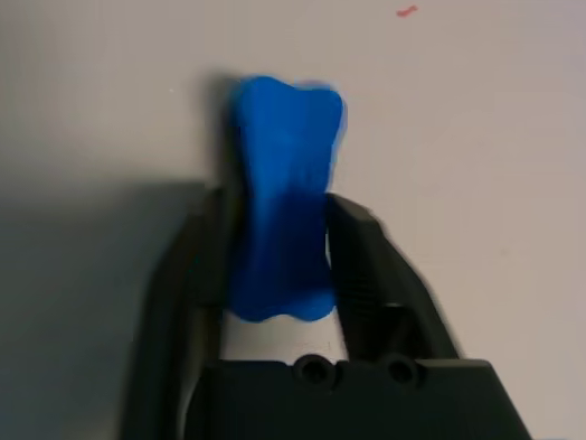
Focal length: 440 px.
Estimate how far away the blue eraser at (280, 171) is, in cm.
13.5
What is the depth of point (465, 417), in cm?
6.1
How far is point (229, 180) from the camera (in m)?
0.164
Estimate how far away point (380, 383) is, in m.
0.064
